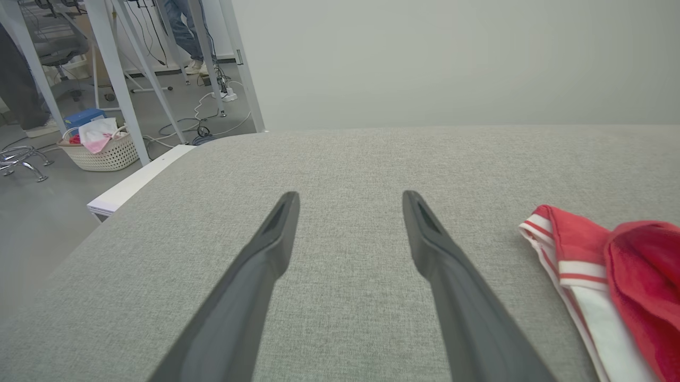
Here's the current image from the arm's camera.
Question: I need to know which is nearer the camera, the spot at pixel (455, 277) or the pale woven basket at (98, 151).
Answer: The spot at pixel (455, 277) is the nearer one.

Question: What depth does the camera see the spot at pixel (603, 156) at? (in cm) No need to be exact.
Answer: Depth: 30 cm.

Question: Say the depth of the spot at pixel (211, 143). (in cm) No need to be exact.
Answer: It's 47 cm away.

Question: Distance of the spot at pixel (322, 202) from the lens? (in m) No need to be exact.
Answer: Looks like 0.28 m.

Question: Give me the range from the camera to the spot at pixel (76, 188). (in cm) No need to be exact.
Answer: 112 cm from the camera.

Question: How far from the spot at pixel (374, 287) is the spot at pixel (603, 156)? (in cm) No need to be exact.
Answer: 33 cm or so.

